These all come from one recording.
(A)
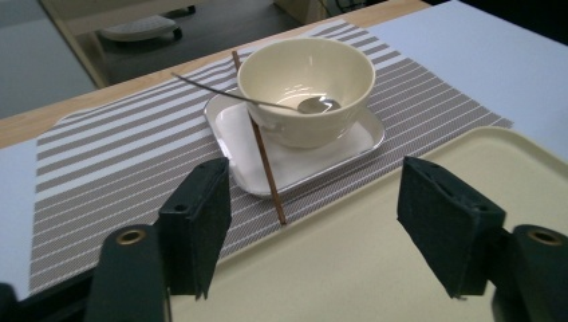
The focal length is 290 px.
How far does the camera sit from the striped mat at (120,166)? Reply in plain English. The distance between the lens and the striped mat at (120,166) is 11.3 in.
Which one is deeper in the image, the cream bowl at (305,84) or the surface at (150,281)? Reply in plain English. Of the two, the surface at (150,281) and the cream bowl at (305,84), the farther is the cream bowl at (305,84).
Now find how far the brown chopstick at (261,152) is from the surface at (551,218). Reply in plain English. distance from the surface at (551,218) to the brown chopstick at (261,152) is roughly 9.3 in
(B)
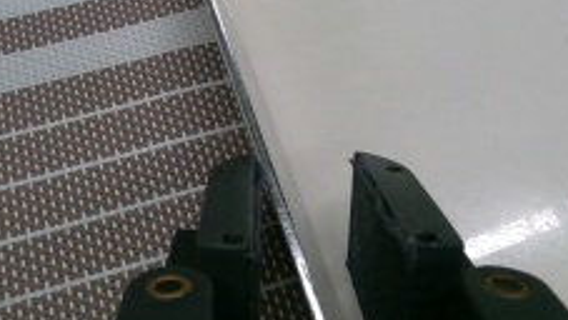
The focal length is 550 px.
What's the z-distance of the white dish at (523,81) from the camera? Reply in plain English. Looking through the camera, the white dish at (523,81) is about 5.5 in away.
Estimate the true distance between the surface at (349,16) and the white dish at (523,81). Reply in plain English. A string stretched from the surface at (349,16) to the white dish at (523,81) would measure 1.8 in.
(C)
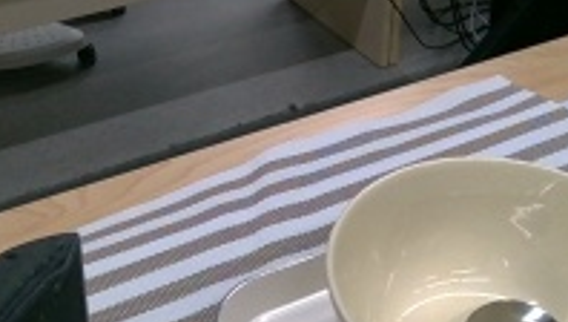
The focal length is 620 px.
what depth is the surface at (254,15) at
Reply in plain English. The distance between the lens and the surface at (254,15) is 79.8 in.
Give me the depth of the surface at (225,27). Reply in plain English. The depth of the surface at (225,27) is 77.7 in.
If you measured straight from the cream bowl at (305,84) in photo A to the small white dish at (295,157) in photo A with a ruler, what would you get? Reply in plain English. The cream bowl at (305,84) in photo A and the small white dish at (295,157) in photo A are 3.4 in apart.
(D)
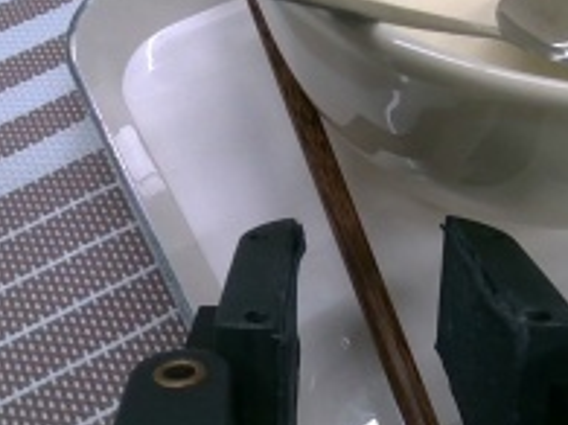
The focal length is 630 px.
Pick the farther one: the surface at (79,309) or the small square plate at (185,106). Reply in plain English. Of the surface at (79,309) and the small square plate at (185,106), the one farther from the camera is the small square plate at (185,106).
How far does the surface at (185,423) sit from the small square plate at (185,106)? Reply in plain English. Measured point to point, the small square plate at (185,106) and the surface at (185,423) are 4.6 in apart.
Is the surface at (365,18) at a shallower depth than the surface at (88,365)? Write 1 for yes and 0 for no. 1
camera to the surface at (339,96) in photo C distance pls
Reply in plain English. The surface at (339,96) in photo C appears at a camera distance of 63.8 in.
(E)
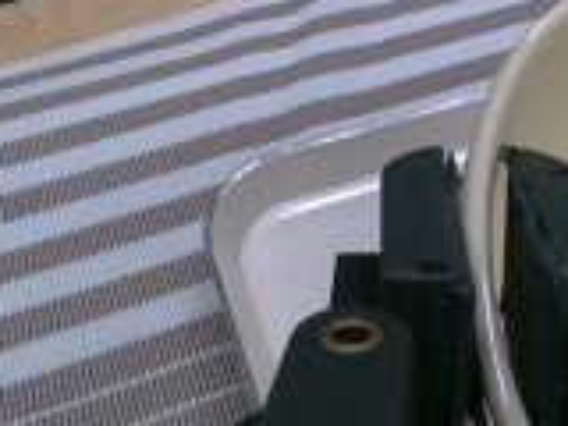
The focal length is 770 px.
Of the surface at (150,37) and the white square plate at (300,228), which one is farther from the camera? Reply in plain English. Between the white square plate at (300,228) and the surface at (150,37), the one lying at greater depth is the surface at (150,37).
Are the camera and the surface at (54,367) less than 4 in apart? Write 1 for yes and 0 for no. 0
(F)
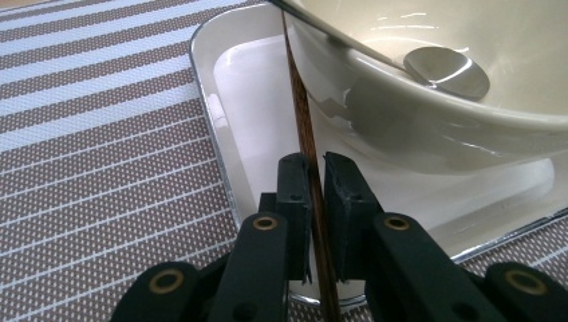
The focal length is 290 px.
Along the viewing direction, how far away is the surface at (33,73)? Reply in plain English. The distance from the camera to the surface at (33,73) comes out to 6.2 in.
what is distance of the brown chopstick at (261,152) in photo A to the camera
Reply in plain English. The brown chopstick at (261,152) in photo A appears at a camera distance of 10.2 in.
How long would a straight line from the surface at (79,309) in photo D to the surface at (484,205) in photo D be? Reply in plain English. Taking depth into account, the surface at (79,309) in photo D and the surface at (484,205) in photo D are 3.5 in apart.
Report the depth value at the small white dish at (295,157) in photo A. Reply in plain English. As far as I can tell, the small white dish at (295,157) in photo A is 11.0 in from the camera.
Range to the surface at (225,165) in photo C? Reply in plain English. The surface at (225,165) in photo C appears at a camera distance of 15.8 in.
